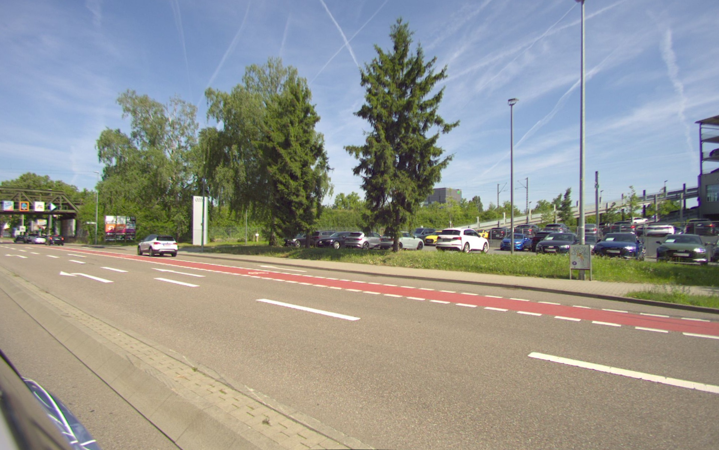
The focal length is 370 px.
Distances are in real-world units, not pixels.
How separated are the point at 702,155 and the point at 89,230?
10522cm

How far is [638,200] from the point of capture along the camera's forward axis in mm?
39472

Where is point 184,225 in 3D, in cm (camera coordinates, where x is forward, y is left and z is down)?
(5305, 2406, 25)

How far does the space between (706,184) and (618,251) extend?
71.4 metres

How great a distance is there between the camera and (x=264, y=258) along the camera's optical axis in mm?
25410

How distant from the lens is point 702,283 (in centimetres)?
1191

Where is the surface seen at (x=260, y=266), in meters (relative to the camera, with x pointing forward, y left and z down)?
(20.85, 5.22, 2.31)

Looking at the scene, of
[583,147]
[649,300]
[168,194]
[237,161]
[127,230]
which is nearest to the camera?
[649,300]

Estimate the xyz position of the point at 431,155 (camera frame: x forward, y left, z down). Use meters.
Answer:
(20.15, -4.21, -3.59)

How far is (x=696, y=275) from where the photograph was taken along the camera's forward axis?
1262 centimetres

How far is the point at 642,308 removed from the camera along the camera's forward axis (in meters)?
8.84

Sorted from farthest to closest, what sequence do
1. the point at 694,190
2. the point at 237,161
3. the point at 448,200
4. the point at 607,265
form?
1. the point at 694,190
2. the point at 448,200
3. the point at 237,161
4. the point at 607,265

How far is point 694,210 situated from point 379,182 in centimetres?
7970

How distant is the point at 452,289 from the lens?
12.2 m

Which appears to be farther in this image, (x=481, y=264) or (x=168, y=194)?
(x=168, y=194)

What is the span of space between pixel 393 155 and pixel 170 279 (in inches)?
508

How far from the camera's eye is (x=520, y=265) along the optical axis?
15849 millimetres

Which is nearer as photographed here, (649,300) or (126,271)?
(649,300)

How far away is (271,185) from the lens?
2608cm

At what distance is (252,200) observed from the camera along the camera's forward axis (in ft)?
92.9

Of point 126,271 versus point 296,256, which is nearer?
point 126,271

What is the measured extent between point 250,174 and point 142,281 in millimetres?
17859

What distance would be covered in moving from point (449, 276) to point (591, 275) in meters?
4.94
